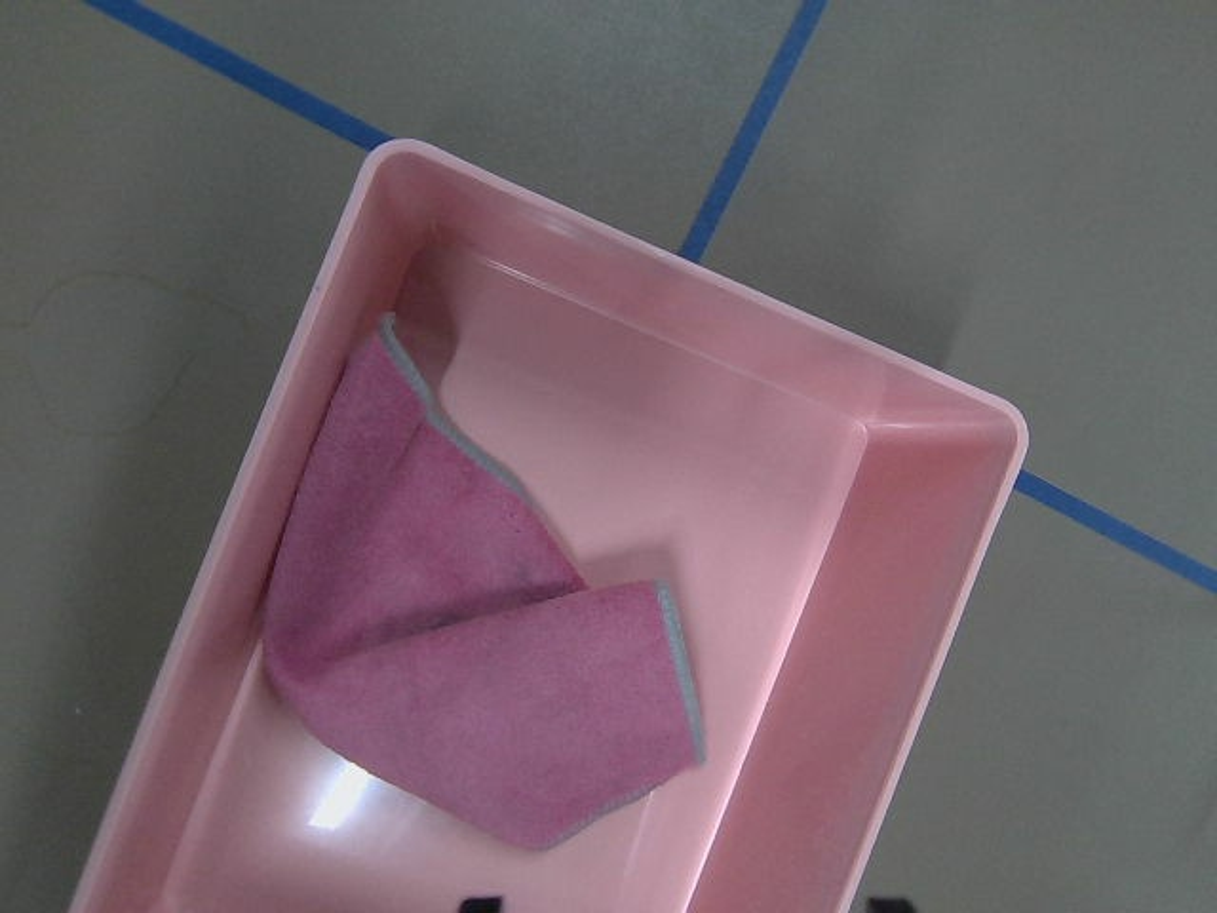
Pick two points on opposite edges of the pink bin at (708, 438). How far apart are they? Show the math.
True span ≈ 24.5 cm
Opposite edges: (223, 518), (894, 780)
Span in pixels = √((894 - 223)² + (780 - 518)²) = 720 px
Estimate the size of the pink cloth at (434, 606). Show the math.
True span ≈ 19.7 cm
Opposite edges: (302, 476), (630, 800)
Span in pixels = √((630 - 302)² + (800 - 476)²) = 461 px
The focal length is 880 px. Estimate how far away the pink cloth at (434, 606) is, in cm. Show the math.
Depth = focal length · true span / span in pixels = 880 · 19.7 / 461 = 37.6 cm
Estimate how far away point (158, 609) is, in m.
0.367
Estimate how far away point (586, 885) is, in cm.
39.7
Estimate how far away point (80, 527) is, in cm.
36.1
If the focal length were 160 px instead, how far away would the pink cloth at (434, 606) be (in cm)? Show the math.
Depth = focal length · true span / span in pixels = 160 · 19.7 / 461 = 6.8 cm
